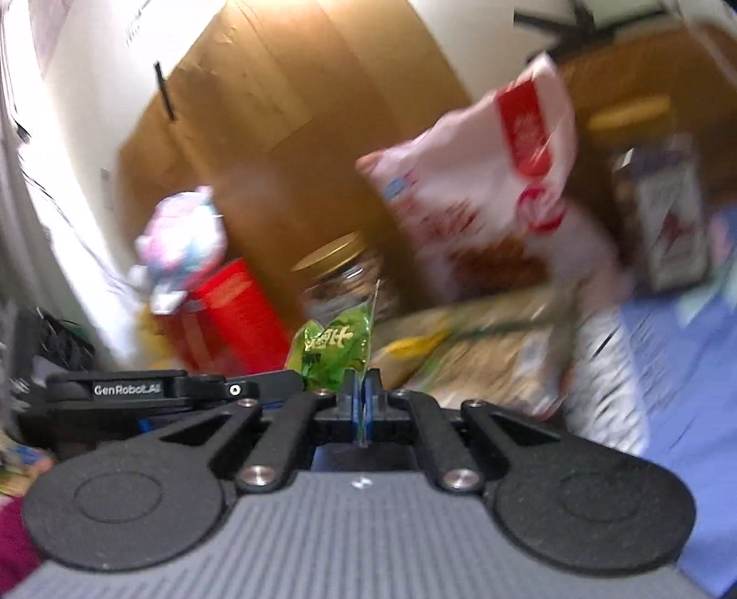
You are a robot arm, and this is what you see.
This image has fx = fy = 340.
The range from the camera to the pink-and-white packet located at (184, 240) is 437 millimetres.
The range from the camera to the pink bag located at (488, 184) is 288 millimetres.
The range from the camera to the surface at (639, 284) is 242 millimetres.
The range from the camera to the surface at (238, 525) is 43 millimetres.
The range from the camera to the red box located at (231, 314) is 470 millimetres.
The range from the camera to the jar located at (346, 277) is 390 millimetres.
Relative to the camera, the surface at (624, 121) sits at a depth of 190 millimetres.
